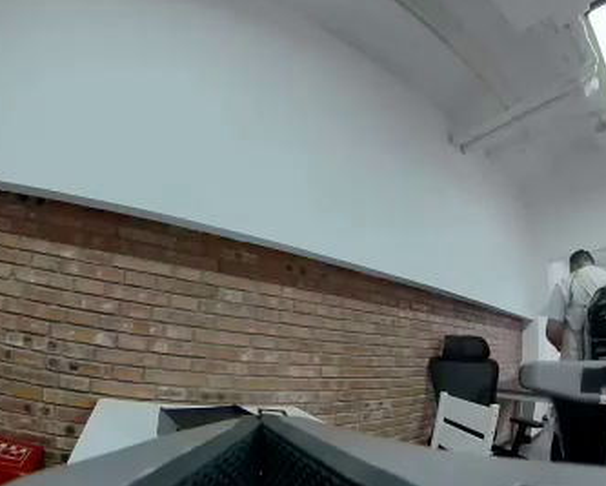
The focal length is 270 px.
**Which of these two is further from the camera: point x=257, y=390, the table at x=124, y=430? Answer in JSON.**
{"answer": "point x=257, y=390"}

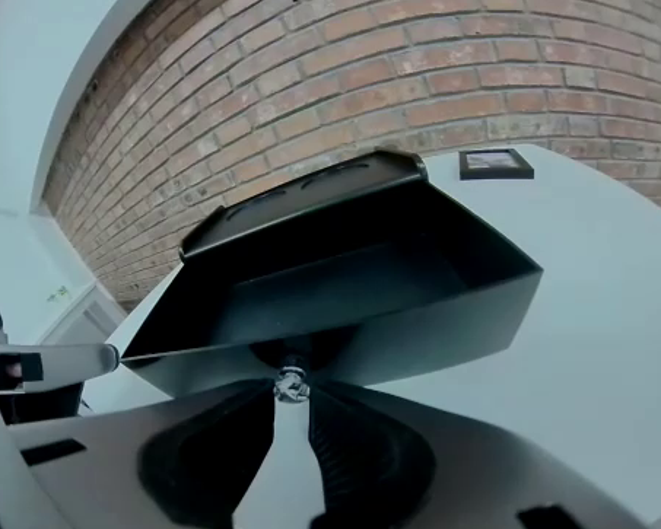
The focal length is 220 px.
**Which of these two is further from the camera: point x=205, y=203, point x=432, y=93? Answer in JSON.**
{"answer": "point x=205, y=203"}

